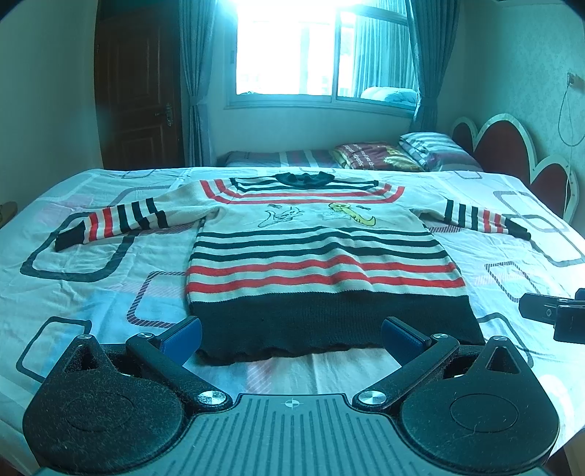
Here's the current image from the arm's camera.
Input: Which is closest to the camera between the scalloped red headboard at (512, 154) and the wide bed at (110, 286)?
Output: the wide bed
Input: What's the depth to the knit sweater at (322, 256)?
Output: 0.40 meters
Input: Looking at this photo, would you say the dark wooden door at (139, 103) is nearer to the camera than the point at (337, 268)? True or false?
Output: false
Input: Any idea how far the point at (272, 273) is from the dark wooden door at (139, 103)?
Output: 2.27 meters
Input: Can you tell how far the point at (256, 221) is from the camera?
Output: 0.51 meters
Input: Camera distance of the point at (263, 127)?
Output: 2.05 meters
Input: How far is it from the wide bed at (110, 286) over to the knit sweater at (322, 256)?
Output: 0.32 meters
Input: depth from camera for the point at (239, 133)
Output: 2.06 meters
